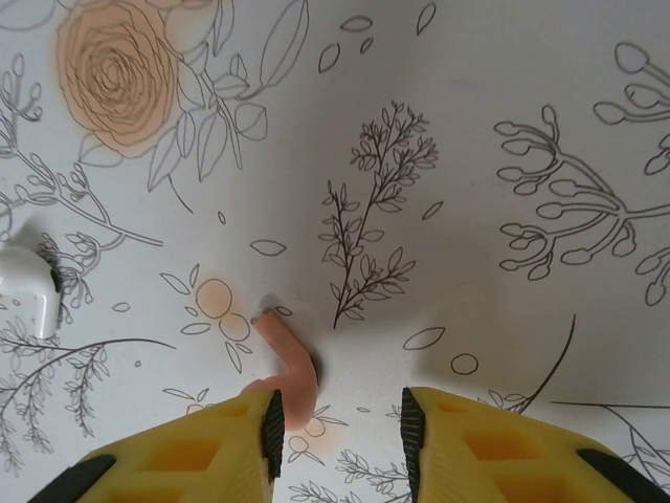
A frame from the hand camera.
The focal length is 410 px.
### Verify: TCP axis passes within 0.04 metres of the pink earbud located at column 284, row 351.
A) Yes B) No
A)

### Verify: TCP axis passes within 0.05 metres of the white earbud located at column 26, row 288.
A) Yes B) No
B)

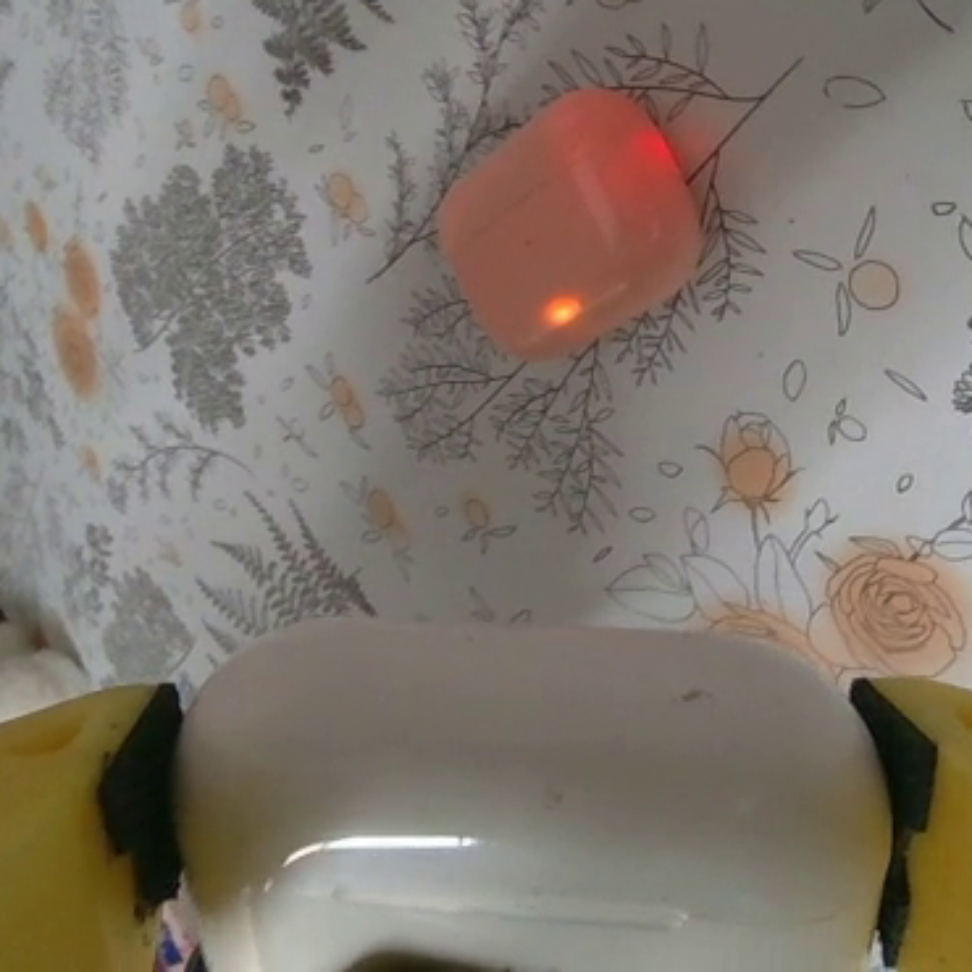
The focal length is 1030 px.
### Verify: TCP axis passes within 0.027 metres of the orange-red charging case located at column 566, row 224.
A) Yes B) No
A)

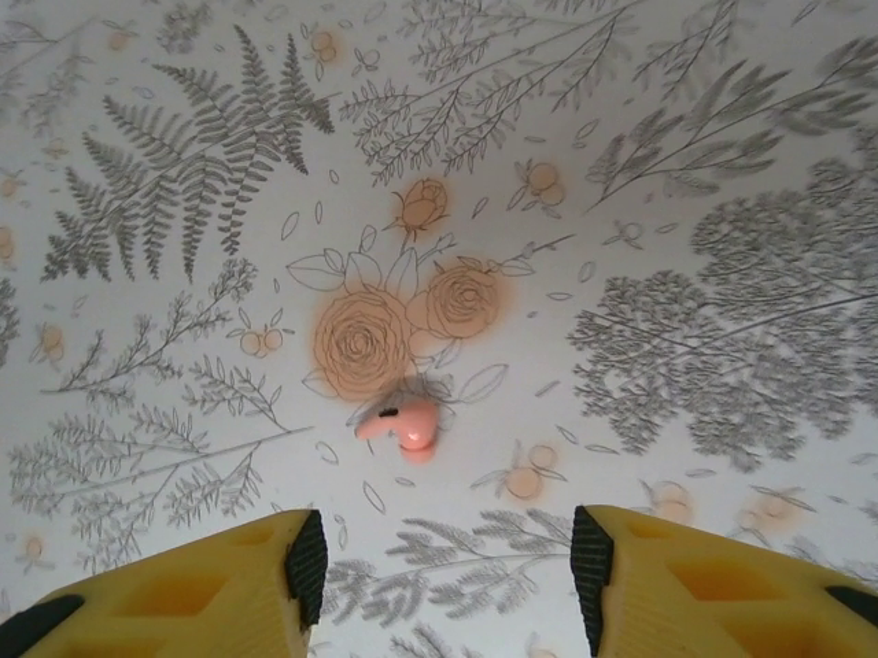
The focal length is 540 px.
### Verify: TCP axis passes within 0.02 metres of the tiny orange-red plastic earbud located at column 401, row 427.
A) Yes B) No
B)

